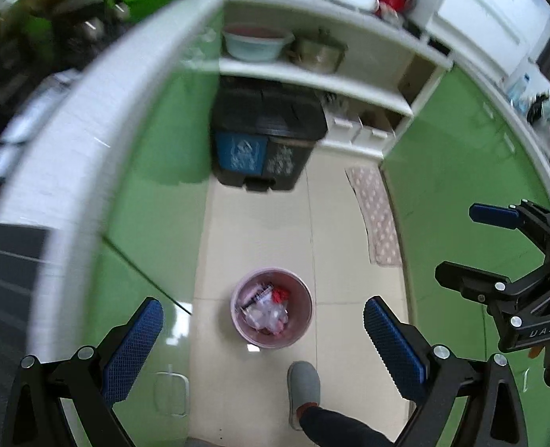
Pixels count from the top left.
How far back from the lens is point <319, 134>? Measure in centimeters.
81 cm

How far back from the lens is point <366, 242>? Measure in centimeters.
108 cm

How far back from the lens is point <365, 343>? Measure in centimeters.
86 cm

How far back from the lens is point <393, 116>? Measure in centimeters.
116 cm

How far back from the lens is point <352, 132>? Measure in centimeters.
115 cm

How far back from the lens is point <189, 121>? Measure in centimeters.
46 cm

